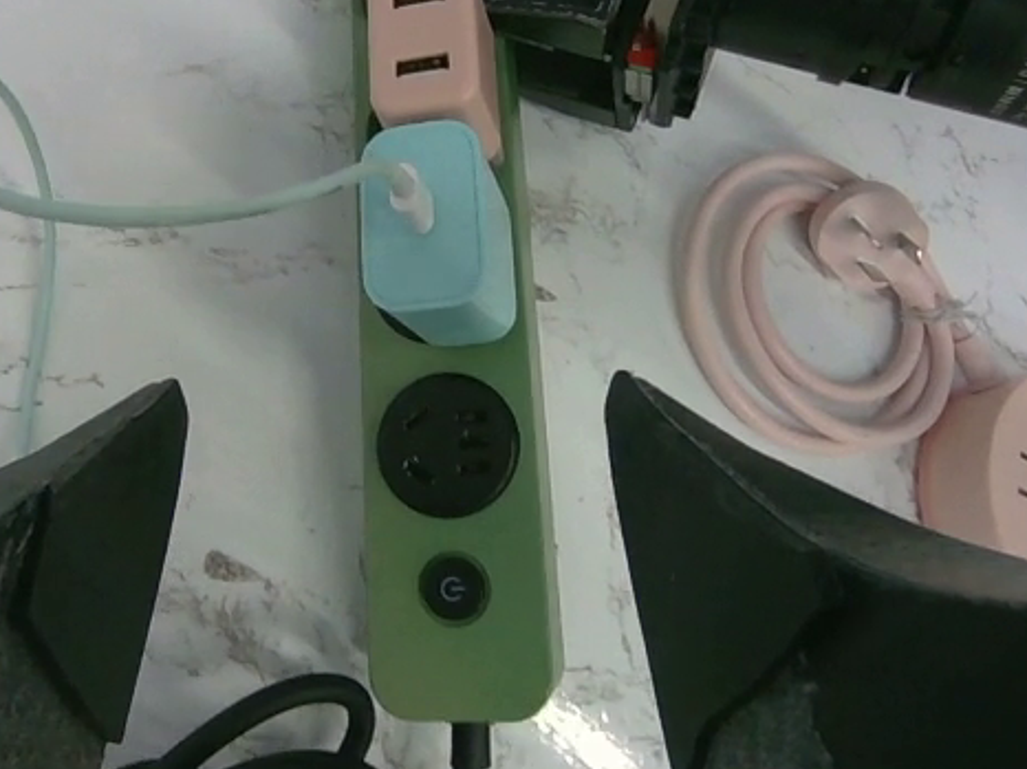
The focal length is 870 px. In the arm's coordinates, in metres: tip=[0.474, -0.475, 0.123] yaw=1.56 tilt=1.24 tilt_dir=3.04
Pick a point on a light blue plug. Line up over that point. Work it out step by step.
Light blue plug: at (446, 280)
Going straight down, the gripper lands at: (298, 483)
Error right in the picture ≈ 0.016 m
Error up in the picture ≈ 0.031 m
Picture right, in the arm's axes = (cos(yaw), sin(yaw)) = (cos(1.56), sin(1.56)) = (0.011, 1.000)
Picture up, in the arm's axes = (-sin(yaw), cos(yaw)) = (-1.000, 0.011)
Move = error right × picture right + error up × picture up = 0.016 × (0.011, 1.000) + 0.031 × (-1.000, 0.011) = (-0.031, 0.016) m
New position = tip + move = (0.474, -0.475) + (-0.031, 0.016) = (0.443, -0.459) m
Length of the move = √((-0.031)² + 0.016²) = 0.035 m
Lined up to begin with (within 0.02 m)? 0.035 ≥ 0.02, so no
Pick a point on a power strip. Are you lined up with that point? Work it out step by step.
Power strip: at (461, 549)
Going straight down, the gripper lands at: (298, 483)
Error right in the picture ≈ 0.035 m
Error up in the picture ≈ -0.020 m
Picture right, in the arm's axes = (cos(yaw), sin(yaw)) = (cos(1.56), sin(1.56)) = (0.011, 1.000)
Picture up, in the arm's axes = (-sin(yaw), cos(yaw)) = (-1.000, 0.011)
Move = error right × picture right + error up × picture up = 0.035 × (0.011, 1.000) + (-0.020) × (-1.000, 0.011) = (0.020, 0.035) m
New position = tip + move = (0.474, -0.475) + (0.020, 0.035) = (0.494, -0.440) m
Length of the move = √(0.020² + 0.035²) = 0.040 m
Lined up (within 0.02 m)? 0.040 ≥ 0.02, so no
